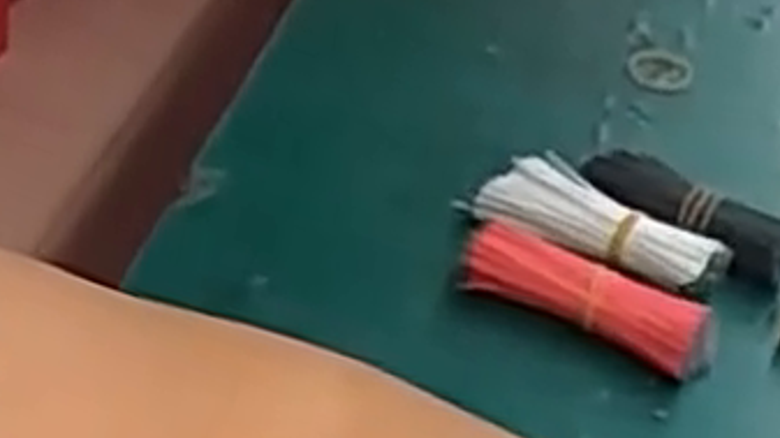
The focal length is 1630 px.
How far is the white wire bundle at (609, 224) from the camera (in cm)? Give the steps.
Edges: (489, 177), (728, 265)
Actual size: about 9.6 cm
Apparent size = sqrt((728 - 489)^2 + (265 - 177)^2) = 255 px
Distance from the camera = focal length * actual size / apparent size = 1630 * 9.6 / 255 = 61.4 cm
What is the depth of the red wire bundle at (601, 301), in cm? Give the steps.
Edges: (463, 248), (710, 351)
Actual size: about 9.4 cm
Apparent size = sqrt((710 - 463)^2 + (351 - 248)^2) = 268 px
Distance from the camera = focal length * actual size / apparent size = 1630 * 9.4 / 268 = 57.2 cm
